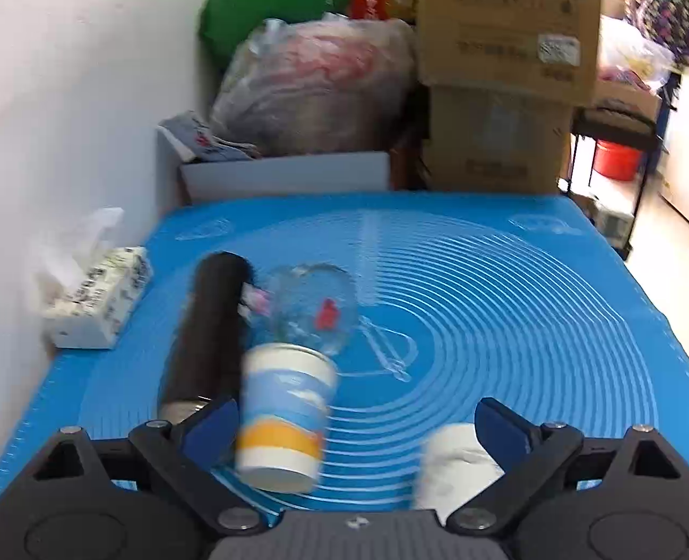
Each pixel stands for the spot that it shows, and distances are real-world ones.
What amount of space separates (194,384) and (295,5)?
2.173 ft

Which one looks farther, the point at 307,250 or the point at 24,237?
the point at 307,250

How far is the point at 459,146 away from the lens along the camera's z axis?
24.37 inches

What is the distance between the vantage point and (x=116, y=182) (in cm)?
49.7

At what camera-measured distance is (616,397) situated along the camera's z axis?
0.883 feet

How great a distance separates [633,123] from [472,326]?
1.822ft

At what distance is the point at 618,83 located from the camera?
53.9 cm

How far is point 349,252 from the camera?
18.81 inches

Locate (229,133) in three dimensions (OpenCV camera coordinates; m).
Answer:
(-0.201, -0.256, 0.646)

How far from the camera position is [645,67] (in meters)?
0.52

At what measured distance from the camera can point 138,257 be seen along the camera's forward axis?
431 millimetres

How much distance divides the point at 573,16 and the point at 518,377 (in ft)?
1.55

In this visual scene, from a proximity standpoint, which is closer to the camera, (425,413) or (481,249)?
(425,413)

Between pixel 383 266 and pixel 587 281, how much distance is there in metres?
0.24

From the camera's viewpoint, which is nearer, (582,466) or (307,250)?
(582,466)

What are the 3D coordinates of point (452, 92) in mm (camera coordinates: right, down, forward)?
(166, -296, 565)

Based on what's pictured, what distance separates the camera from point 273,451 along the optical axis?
0.21 m
